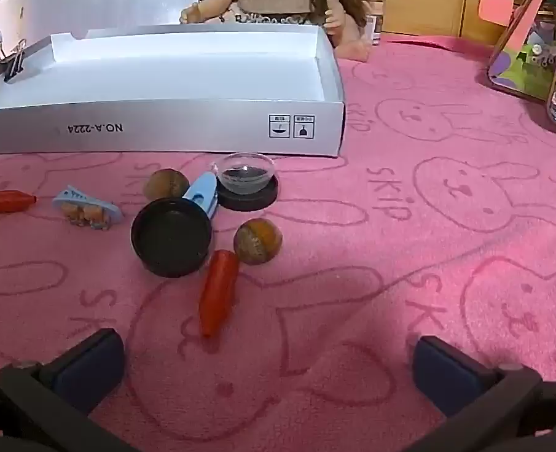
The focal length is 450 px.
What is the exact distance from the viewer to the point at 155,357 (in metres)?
0.16

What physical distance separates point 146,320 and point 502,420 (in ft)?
0.45

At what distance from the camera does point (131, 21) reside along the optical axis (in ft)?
1.58

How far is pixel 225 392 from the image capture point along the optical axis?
14.6 centimetres

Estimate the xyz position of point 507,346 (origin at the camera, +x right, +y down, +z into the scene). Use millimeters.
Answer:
(92, 48, 162)

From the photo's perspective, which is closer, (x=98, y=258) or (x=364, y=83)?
(x=98, y=258)

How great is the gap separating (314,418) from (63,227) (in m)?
0.15

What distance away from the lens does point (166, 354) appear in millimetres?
158

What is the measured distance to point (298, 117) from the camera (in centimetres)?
25.9

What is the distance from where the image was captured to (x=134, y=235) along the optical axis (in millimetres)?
189

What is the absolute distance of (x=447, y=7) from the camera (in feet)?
1.73

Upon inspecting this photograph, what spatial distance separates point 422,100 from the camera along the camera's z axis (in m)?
0.37

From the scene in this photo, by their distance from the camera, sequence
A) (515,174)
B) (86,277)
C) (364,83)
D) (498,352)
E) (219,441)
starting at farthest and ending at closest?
(364,83) → (515,174) → (86,277) → (498,352) → (219,441)

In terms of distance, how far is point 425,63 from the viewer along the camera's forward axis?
18.69 inches

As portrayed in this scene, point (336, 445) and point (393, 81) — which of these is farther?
point (393, 81)

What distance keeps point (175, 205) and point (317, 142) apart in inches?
4.33

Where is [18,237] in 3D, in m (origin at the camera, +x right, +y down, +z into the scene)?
(-0.131, 0.006, 0.205)

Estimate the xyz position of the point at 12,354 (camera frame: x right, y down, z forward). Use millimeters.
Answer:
(-101, 49, 150)

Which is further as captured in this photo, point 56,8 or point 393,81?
point 56,8

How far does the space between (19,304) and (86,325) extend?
3.6 cm

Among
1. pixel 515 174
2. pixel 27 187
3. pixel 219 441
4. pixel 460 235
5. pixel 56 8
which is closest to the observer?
pixel 219 441

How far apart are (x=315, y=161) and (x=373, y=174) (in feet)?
0.12

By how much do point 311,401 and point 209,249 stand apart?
77 mm
